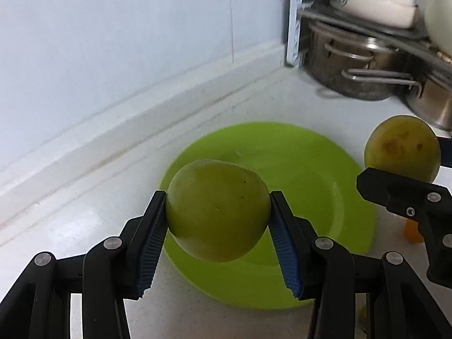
How wide is the green apple located at <217, 202>, so I know how far to open the claw? about 0.044m
Work out how far the green apple located at <217, 202> is from the camera's viewpoint. about 0.091m
From the camera, how far is the green plate? about 0.274m
